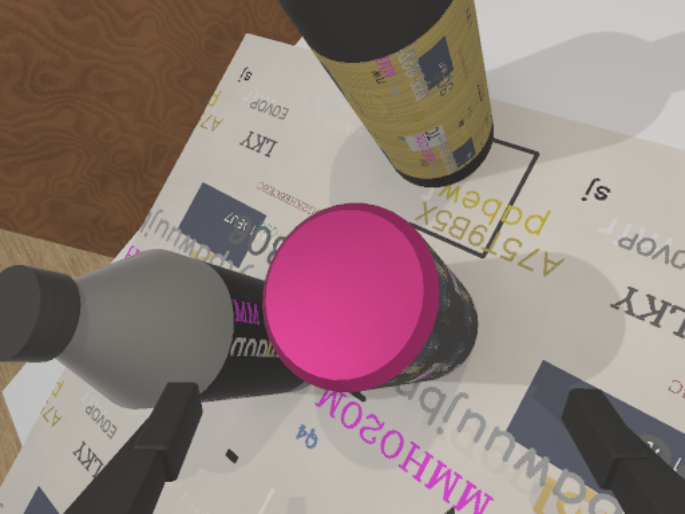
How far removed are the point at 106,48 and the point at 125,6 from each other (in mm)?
55

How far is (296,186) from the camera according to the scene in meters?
0.31

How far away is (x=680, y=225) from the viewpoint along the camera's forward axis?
0.22 meters

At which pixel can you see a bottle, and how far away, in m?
[145, 328], 0.155 m

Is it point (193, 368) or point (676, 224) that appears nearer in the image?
point (193, 368)

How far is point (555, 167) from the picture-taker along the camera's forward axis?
0.25 m

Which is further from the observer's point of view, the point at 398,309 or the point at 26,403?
the point at 26,403

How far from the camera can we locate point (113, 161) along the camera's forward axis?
24.64 inches

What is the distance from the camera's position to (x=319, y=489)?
0.26m

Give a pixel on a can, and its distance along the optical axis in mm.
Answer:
[365, 303], 143 mm

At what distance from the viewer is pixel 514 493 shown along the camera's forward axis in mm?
219

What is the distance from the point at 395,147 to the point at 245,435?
0.671ft

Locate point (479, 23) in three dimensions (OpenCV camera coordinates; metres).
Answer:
(0.090, -0.153, 0.286)

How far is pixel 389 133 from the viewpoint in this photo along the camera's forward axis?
0.21m

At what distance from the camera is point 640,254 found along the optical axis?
0.725 ft

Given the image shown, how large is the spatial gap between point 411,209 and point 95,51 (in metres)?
0.47

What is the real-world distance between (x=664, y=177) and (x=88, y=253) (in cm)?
172.4

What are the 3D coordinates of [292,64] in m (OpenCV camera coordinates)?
(-0.039, -0.150, 0.341)
